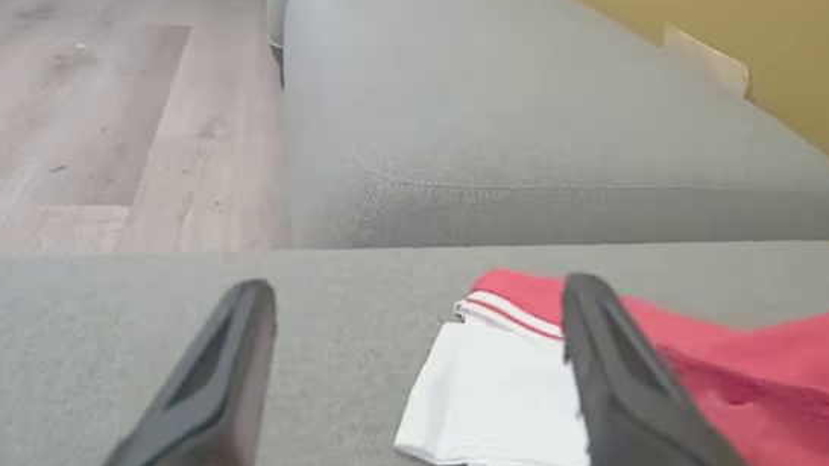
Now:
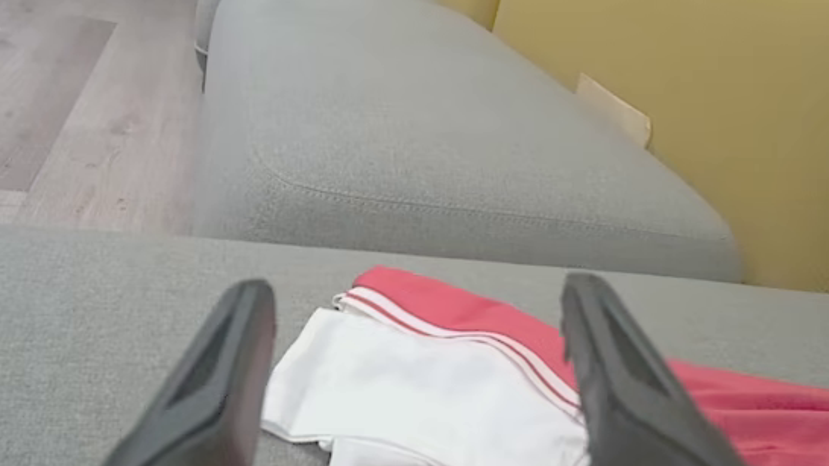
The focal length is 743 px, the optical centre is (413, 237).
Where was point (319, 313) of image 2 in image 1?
[447, 326]
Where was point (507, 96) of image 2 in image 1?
[594, 61]
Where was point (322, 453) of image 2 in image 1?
out of view
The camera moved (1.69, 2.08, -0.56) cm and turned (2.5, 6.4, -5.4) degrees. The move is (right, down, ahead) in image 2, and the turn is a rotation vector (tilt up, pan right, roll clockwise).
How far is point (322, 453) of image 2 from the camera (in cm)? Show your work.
In image 1: out of view, so can't triangulate
Estimated depth ≈ 29.1 cm
